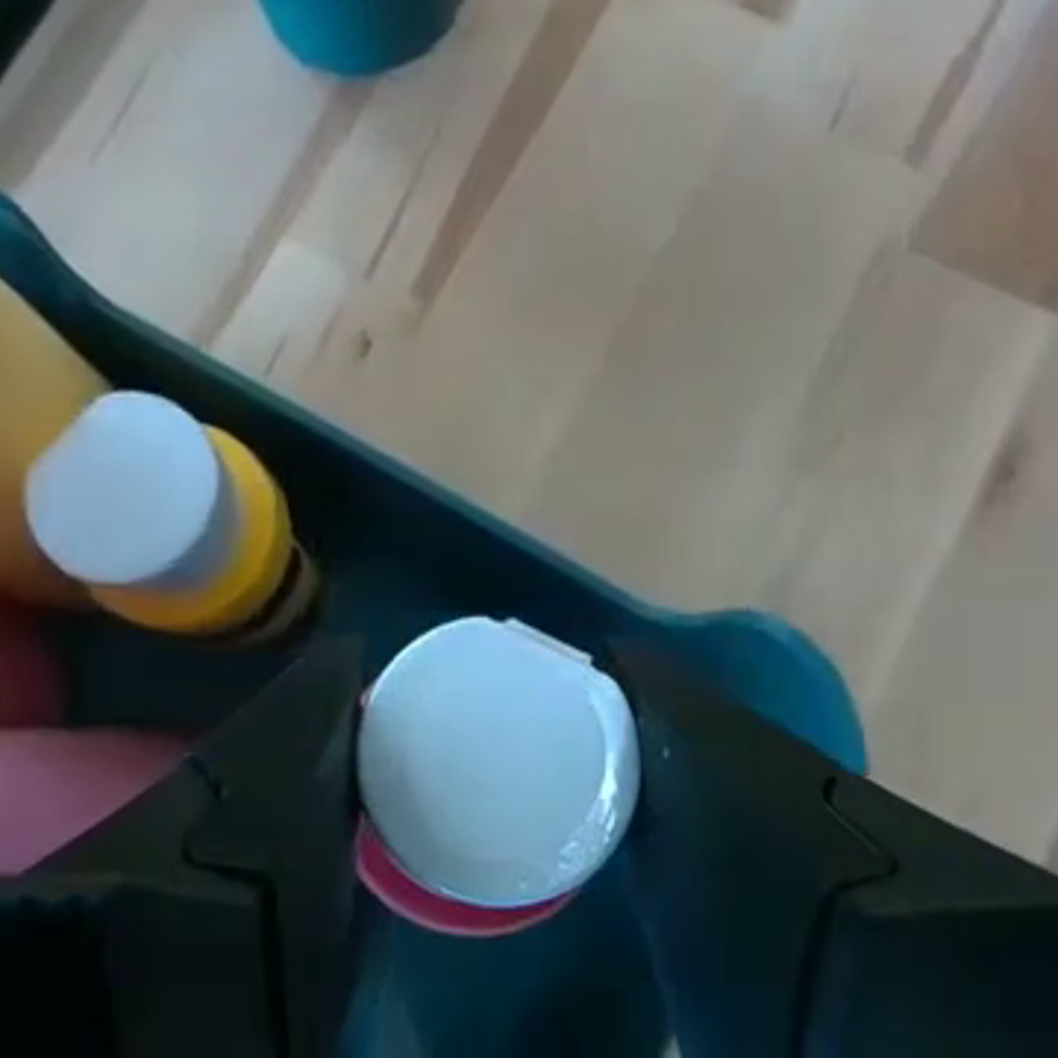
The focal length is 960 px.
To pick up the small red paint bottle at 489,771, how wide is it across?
roughly 2.6 centimeters
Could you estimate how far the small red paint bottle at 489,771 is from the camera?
roughly 8.6 centimeters
